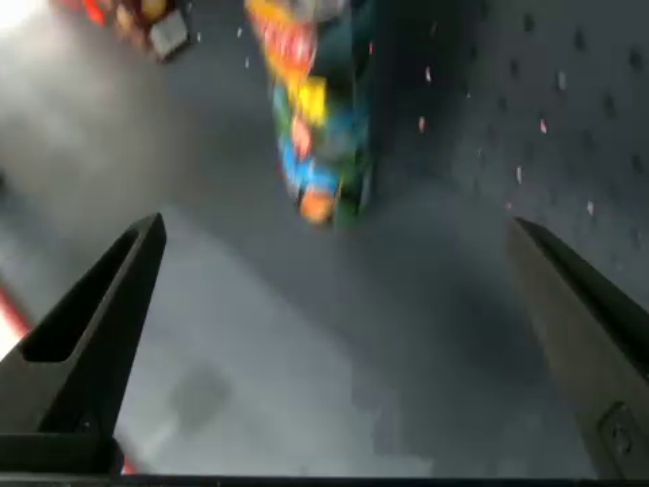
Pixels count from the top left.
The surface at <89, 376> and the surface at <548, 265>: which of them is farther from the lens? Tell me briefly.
The surface at <548, 265> is deeper.
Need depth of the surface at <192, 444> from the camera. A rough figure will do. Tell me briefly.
It's 28 cm away.
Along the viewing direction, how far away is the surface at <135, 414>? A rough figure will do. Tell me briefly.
I'd say 29 cm.
